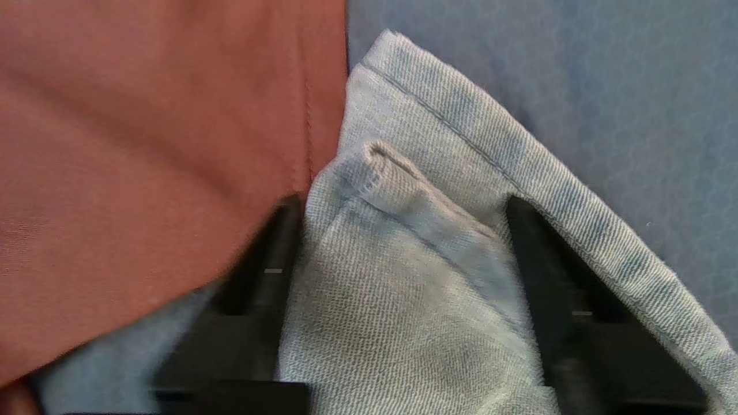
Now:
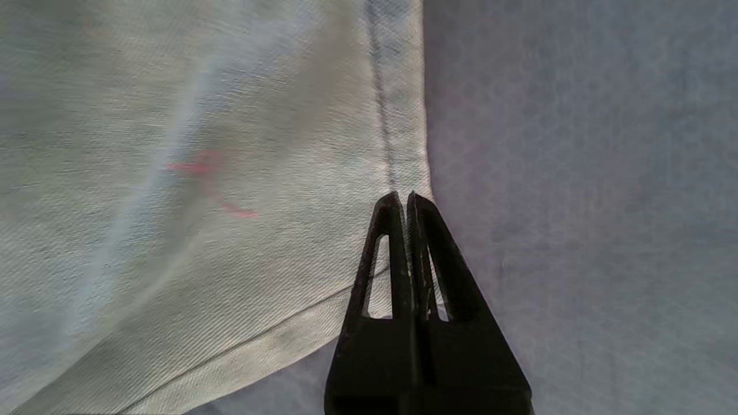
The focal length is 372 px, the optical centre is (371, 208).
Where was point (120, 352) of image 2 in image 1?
out of view
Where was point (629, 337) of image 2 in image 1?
out of view
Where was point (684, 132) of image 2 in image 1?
out of view
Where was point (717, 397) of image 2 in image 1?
out of view
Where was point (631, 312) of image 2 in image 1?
out of view
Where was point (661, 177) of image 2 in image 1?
out of view
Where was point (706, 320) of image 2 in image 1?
out of view
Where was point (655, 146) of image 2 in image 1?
out of view
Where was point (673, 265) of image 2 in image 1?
out of view
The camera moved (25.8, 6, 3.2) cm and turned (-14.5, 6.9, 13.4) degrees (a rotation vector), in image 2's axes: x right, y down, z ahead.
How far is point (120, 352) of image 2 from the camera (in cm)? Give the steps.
Same point in image 1: out of view, so can't triangulate
Estimated depth ≈ 12.8 cm
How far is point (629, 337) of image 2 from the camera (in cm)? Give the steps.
Same point in image 1: out of view, so can't triangulate
Estimated depth ≈ 15.6 cm
